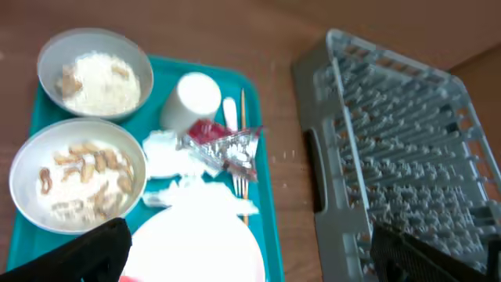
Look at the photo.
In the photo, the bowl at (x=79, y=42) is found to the left of the gripper.
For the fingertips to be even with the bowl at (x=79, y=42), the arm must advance 0.268 meters.
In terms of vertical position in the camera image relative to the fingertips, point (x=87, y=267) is further down.
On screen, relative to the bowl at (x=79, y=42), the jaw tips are lower.
